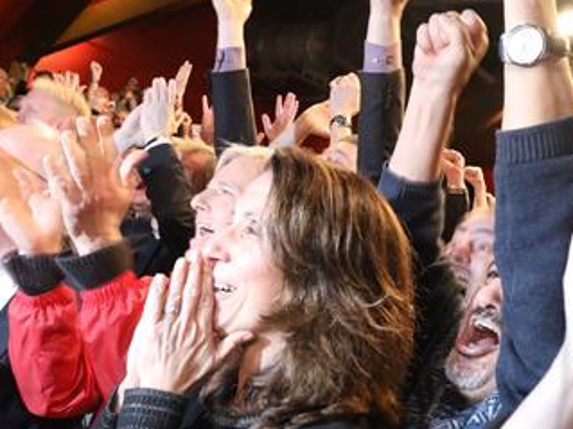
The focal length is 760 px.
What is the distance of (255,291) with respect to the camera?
1105mm

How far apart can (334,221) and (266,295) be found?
0.15 meters

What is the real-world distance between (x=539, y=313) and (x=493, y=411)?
0.68 ft

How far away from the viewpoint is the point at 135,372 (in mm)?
997

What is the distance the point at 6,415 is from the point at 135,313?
0.31 m

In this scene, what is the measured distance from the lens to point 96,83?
292 cm

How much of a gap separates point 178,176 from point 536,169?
1.33m

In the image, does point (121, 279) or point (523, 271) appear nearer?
point (523, 271)

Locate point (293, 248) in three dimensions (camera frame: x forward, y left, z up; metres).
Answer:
(1.11, -0.01, -0.05)

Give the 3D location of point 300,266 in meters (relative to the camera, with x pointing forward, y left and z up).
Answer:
(1.11, -0.02, -0.08)

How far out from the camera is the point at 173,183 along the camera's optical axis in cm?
201

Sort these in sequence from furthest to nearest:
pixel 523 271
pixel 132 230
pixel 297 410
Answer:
pixel 132 230 > pixel 297 410 > pixel 523 271

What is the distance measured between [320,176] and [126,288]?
1.20ft

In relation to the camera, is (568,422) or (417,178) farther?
(417,178)

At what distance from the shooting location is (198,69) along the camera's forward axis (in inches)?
106

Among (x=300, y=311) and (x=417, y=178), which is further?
(x=417, y=178)

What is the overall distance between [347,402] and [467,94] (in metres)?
7.60

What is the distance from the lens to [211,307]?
40.6 inches

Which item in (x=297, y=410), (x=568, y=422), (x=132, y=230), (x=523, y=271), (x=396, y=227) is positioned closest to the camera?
(x=568, y=422)

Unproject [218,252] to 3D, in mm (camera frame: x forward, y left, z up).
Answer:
(1189, 101, -61)

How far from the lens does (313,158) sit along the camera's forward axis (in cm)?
121

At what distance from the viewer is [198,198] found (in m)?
1.48

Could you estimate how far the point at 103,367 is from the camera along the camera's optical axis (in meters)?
1.26
